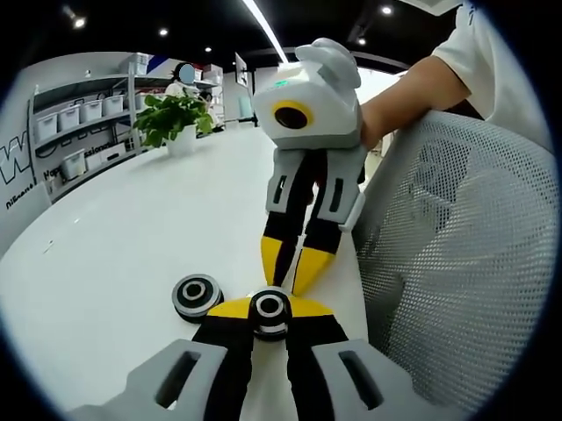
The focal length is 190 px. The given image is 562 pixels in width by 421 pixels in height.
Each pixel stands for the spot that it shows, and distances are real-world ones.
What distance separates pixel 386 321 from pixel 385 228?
10.3cm

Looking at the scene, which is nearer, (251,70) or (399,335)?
(399,335)

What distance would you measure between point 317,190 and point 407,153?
0.179 meters

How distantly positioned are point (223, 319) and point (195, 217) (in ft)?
0.709

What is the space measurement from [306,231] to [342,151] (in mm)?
71

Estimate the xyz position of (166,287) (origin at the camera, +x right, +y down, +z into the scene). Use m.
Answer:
(-0.110, 0.073, 0.150)

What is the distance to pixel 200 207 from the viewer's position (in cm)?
29.0

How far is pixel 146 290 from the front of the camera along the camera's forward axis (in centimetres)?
14.2

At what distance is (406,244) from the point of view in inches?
5.78

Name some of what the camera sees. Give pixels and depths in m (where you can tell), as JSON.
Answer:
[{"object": "mesh chair", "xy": [456, 237]}, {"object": "wheel", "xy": [270, 311], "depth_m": 0.122}]

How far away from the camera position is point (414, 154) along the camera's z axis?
16.8cm

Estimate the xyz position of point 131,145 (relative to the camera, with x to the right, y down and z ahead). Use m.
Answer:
(-2.117, -0.993, 1.928)

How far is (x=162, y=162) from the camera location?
645mm

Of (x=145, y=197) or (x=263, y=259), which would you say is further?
(x=145, y=197)

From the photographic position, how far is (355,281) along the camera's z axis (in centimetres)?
15.7

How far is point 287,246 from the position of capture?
0.154 m

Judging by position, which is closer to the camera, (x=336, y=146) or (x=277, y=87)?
(x=277, y=87)

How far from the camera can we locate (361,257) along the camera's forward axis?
0.655ft
